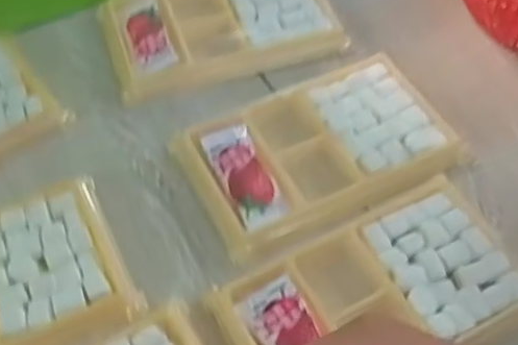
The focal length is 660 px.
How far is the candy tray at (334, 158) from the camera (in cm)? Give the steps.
Opposite edges: (201, 204), (428, 102)
Physical size ≈ 12.9 cm
Apparent size = √((428 - 201)² + (204 - 102)²) = 249 px
Depth = focal length × physical size / apparent size = 660 × 12.9 / 249 = 34.2 cm
